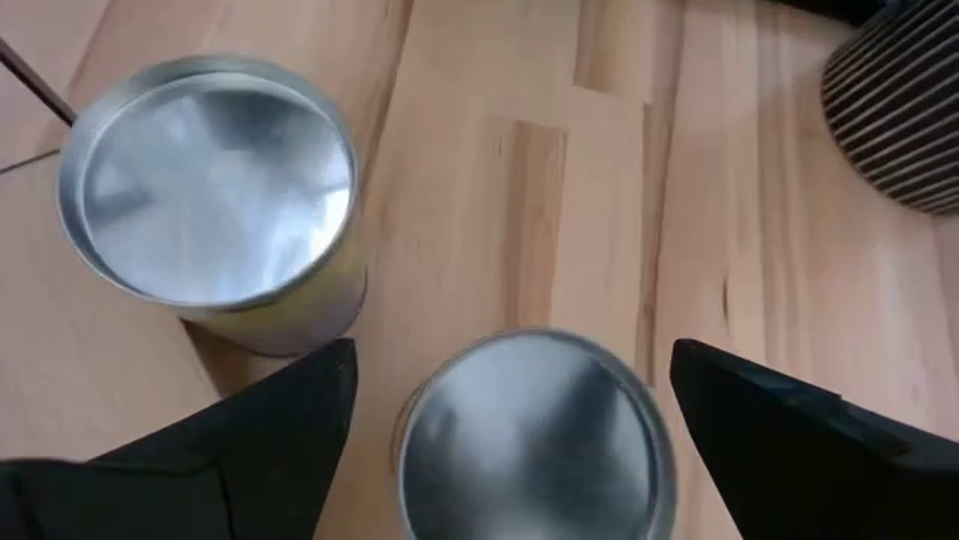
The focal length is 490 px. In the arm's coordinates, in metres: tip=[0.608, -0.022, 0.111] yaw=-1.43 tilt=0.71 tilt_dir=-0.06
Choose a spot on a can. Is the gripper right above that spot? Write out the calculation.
Can: at (207, 188)
Where the gripper would land: (516, 361)
Gap right in the image ≈ -0.079 m
Gap up in the image ≈ 0.041 m
Image right, in the arm's axes = (cos(yaw), sin(yaw)) = (cos(-1.43), sin(-1.43)) = (0.140, -0.990)
Image up, in the arm's axes = (-sin(yaw), cos(yaw)) = (0.990, 0.140)
Move = gap right * image right + gap up * image up = -0.079 * (0.140, -0.990) + 0.041 * (0.990, 0.140) = (0.030, 0.084) m
Goal = tip + move = (0.608, -0.022) + (0.030, 0.084) = (0.638, 0.062) m
Length of the move = sqrt(0.030^2 + 0.084^2) = 0.089 m
Lined up (within 0.02 m)? 0.089 >= 0.02, so no
